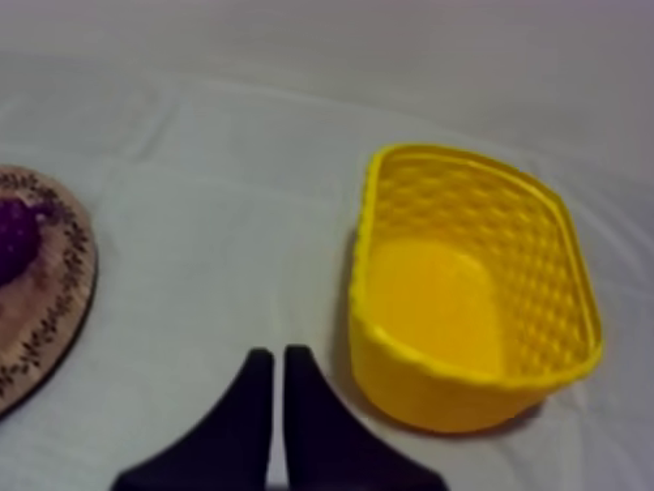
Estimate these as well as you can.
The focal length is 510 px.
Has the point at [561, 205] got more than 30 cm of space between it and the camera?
yes
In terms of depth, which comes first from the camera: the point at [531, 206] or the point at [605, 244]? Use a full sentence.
Weighing the point at [531, 206] against the point at [605, 244] for camera distance, the nearer is the point at [531, 206].
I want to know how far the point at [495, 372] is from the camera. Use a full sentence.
Along the camera's viewing axis, the point at [495, 372] is 39.8 cm out.
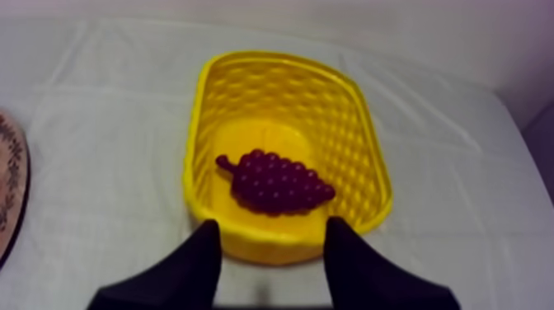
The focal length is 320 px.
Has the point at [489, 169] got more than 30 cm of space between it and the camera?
yes
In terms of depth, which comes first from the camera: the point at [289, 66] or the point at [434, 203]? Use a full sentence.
Weighing the point at [289, 66] against the point at [434, 203] for camera distance, the nearer is the point at [289, 66].
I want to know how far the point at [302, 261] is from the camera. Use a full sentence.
Along the camera's viewing axis, the point at [302, 261] is 32.6 cm out.
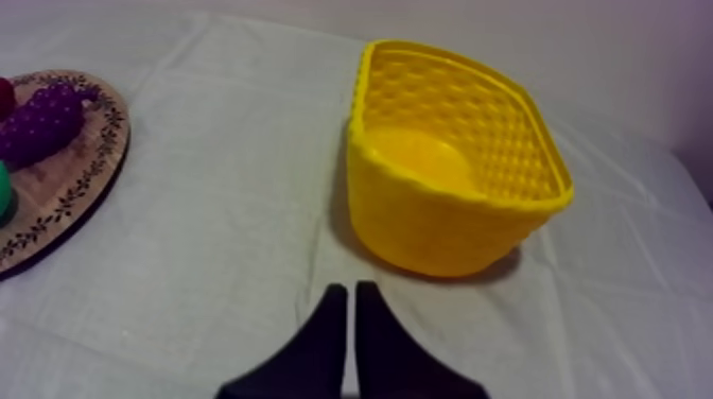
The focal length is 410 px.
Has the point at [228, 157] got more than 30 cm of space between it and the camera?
yes
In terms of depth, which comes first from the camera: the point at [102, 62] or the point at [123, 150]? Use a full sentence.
Weighing the point at [102, 62] against the point at [123, 150] for camera distance, the nearer is the point at [123, 150].
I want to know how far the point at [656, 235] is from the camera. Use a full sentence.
Along the camera's viewing axis, the point at [656, 235] is 46.6 cm out.
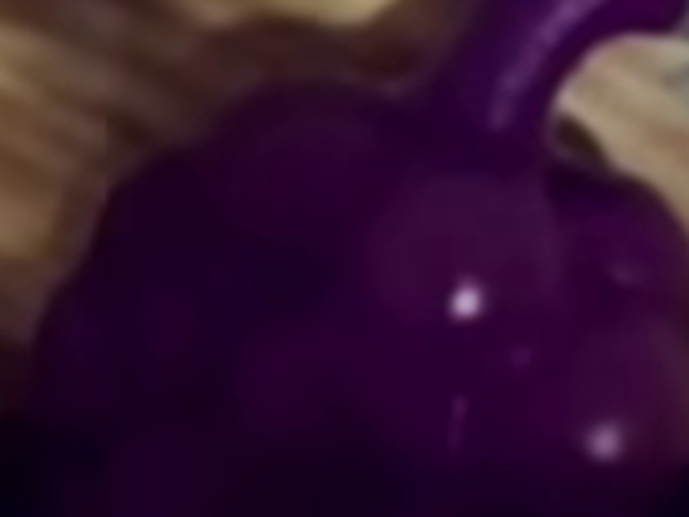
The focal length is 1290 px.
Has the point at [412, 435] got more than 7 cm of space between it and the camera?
yes
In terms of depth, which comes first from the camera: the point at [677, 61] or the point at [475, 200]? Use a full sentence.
Weighing the point at [677, 61] against the point at [475, 200] for camera distance, the nearer is the point at [475, 200].
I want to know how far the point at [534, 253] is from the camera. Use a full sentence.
Along the camera's viewing axis, the point at [534, 253] is 10.2 cm out.
